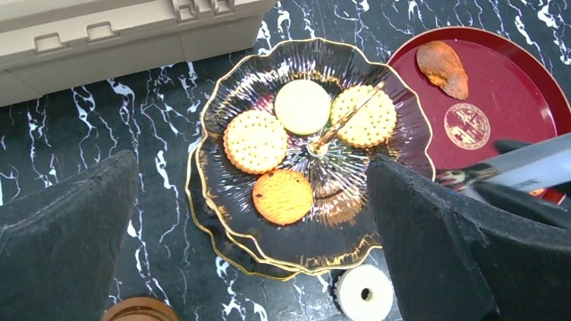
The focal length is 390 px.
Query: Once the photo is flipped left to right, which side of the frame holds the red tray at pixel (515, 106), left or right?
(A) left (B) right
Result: A
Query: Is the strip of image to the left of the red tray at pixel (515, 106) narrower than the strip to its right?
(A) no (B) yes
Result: A
